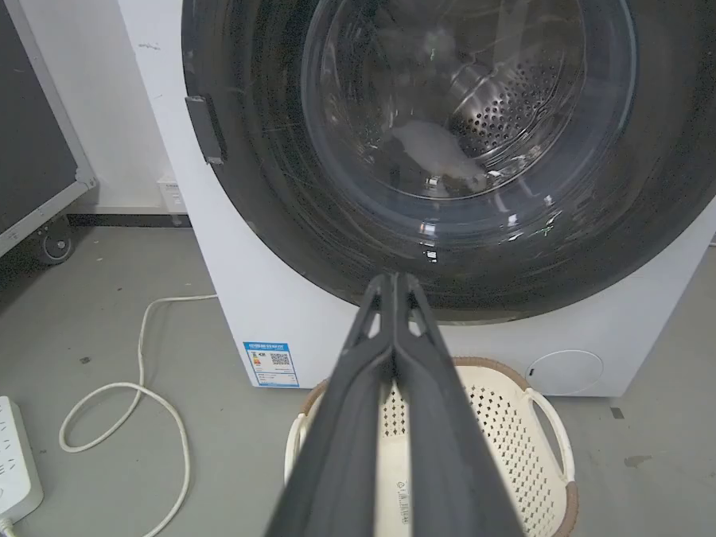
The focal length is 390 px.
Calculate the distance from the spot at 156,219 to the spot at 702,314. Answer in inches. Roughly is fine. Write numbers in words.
fifty-six inches
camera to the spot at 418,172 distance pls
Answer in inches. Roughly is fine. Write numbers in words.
eighteen inches
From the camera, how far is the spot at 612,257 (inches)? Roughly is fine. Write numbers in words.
fifteen inches
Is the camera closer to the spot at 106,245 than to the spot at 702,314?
no
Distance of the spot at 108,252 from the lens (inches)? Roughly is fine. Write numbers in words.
forty-four inches
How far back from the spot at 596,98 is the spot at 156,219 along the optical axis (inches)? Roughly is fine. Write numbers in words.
thirty-three inches
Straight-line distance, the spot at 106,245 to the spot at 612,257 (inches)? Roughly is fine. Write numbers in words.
forty-nine inches
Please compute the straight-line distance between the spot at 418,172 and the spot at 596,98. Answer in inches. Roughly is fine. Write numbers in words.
eight inches
